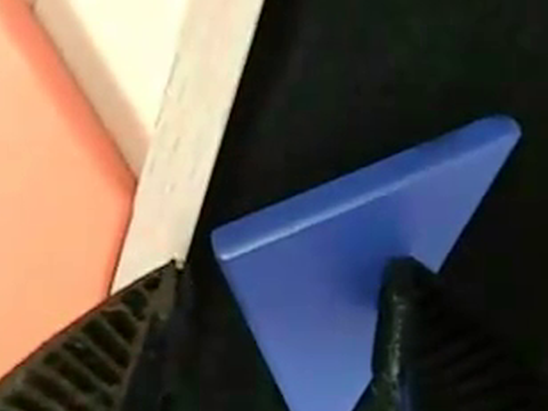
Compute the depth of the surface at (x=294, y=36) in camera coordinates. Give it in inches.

Around 4.6 in.

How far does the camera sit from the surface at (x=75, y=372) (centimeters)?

The depth is 10.1 cm.

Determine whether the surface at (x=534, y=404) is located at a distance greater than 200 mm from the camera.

nope

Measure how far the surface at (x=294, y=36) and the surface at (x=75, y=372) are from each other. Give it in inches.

Looks like 2.2 in.

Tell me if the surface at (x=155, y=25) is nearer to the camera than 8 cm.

nope

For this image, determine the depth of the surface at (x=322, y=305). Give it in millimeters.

Its depth is about 128 mm.

